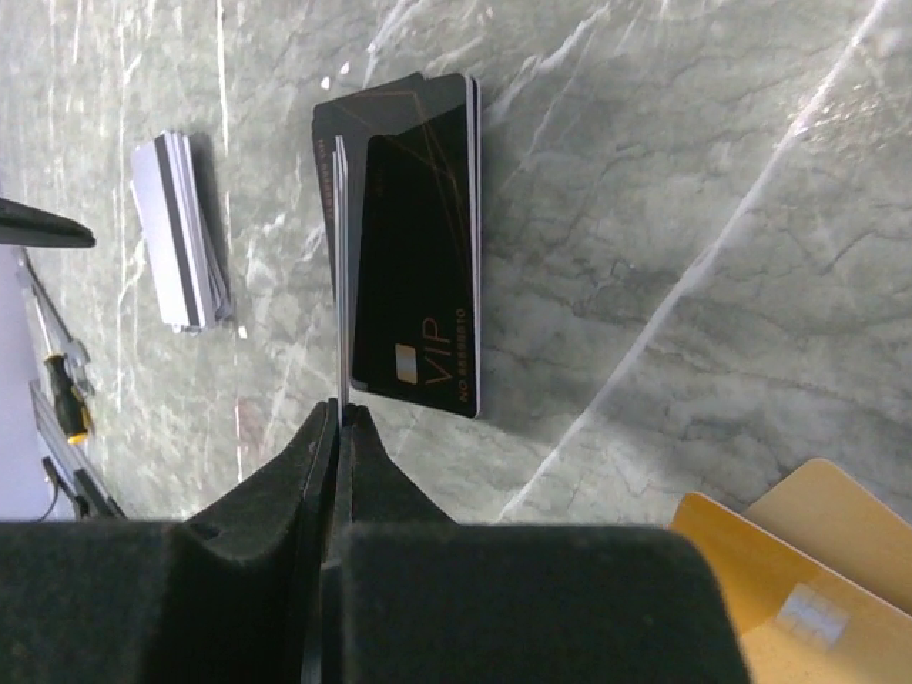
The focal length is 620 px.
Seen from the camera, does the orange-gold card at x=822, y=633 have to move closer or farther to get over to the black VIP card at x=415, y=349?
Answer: farther
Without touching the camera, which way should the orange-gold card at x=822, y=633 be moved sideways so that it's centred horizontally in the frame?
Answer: left
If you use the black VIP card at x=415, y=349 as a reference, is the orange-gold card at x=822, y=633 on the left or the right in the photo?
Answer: right
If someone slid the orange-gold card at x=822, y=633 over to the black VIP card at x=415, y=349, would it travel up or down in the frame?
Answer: up
